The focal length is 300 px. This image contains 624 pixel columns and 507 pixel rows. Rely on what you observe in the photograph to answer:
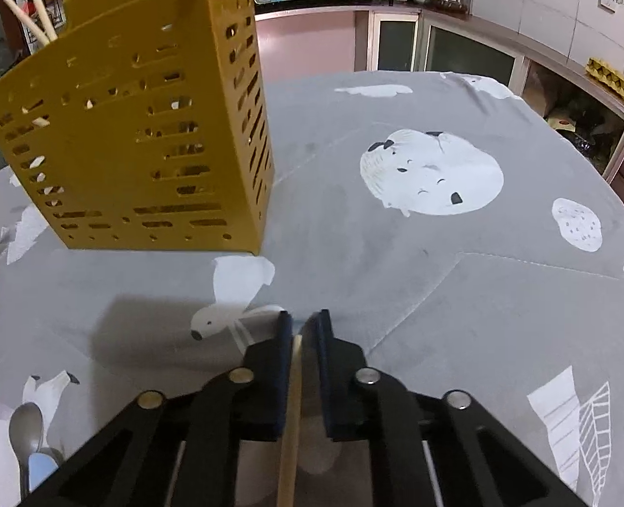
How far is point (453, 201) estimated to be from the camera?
0.563 ft

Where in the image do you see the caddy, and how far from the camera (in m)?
[132, 141], 0.101 m

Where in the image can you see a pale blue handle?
(41, 465)

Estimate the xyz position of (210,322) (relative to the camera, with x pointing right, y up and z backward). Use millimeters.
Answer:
(-47, -32, -130)

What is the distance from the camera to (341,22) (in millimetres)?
936

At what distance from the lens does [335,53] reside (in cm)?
104.0

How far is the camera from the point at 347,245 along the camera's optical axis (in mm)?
154

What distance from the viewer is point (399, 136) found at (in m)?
0.214

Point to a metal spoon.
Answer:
(26, 427)

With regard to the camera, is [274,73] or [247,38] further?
[274,73]

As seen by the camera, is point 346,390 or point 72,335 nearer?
point 346,390

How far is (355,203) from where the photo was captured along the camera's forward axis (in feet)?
0.562

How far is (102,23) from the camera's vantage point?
59 millimetres

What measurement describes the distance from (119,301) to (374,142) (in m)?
0.201

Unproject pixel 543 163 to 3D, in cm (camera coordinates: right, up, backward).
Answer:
(21.2, 7.8, -20.1)

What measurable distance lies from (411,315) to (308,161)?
0.122m

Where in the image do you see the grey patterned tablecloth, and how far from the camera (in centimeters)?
[446, 286], 13.7 centimeters

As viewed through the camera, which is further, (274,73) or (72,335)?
(274,73)

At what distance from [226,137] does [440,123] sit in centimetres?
20.5

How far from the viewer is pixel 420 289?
13.8 centimetres

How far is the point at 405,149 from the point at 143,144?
0.570 feet
